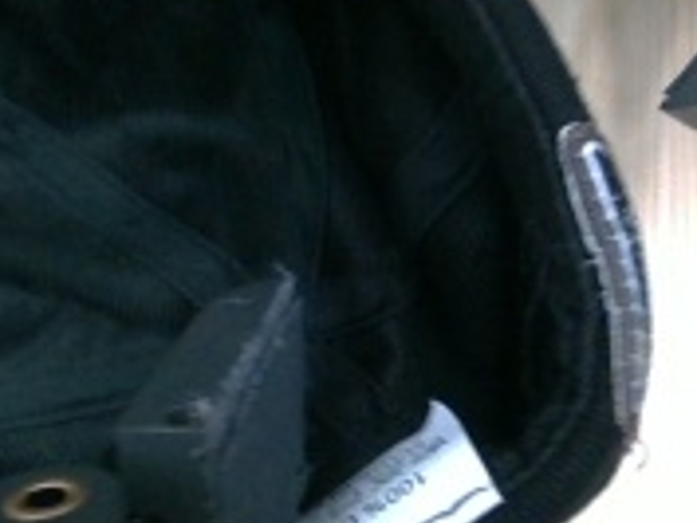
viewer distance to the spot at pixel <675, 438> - 7.6 inches
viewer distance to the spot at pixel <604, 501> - 7.5 inches
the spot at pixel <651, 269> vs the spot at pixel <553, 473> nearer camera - the spot at pixel <553, 473>
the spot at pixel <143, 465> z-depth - 2.8 inches
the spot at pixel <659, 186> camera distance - 8.6 inches
